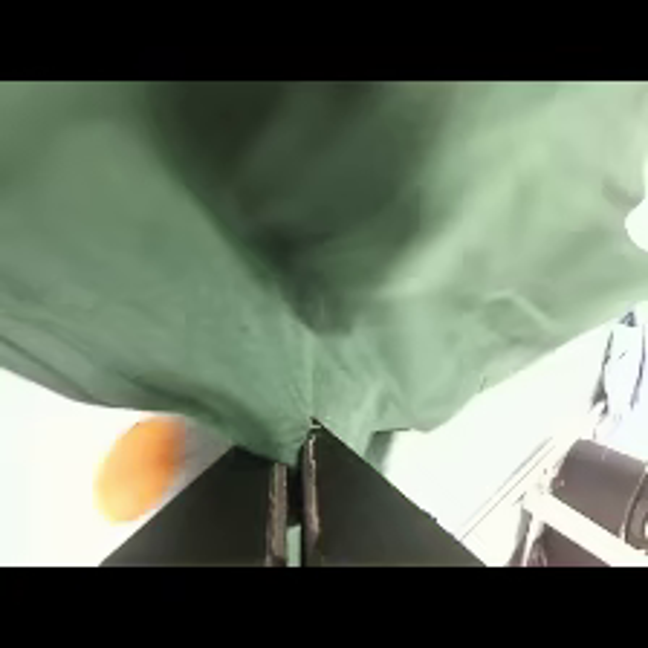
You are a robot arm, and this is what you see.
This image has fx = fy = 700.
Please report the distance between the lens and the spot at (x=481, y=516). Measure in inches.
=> 22 inches or so.
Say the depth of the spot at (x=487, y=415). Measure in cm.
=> 51 centimetres or so.
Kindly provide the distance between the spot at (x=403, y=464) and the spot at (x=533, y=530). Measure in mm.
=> Around 344 millimetres, point to point.
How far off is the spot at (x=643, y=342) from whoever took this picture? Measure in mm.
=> That's 806 millimetres.
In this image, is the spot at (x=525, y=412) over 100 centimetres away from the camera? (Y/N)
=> N
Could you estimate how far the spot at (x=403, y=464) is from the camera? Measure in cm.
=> Roughly 42 centimetres from the viewpoint.
